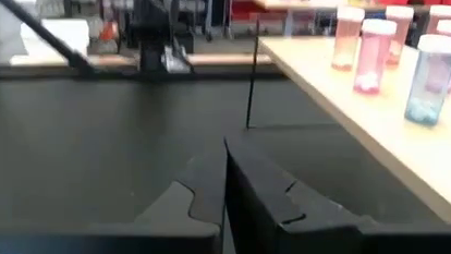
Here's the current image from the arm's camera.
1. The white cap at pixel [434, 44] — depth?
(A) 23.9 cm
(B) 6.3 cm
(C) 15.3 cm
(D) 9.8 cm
A
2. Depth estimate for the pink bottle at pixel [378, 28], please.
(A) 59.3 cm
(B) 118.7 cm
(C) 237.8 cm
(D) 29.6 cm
D
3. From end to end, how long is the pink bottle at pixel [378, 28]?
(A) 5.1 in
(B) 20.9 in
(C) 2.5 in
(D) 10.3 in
C
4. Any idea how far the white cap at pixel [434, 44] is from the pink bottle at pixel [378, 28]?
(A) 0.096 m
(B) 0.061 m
B
